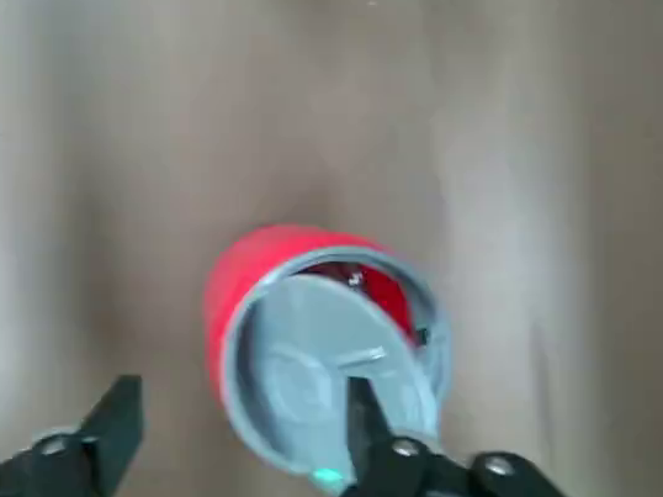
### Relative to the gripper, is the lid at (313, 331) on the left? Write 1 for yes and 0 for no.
0

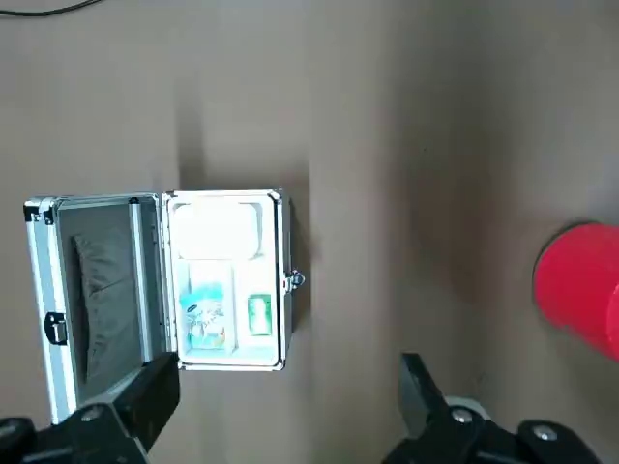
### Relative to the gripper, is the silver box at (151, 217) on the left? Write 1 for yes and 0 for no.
1

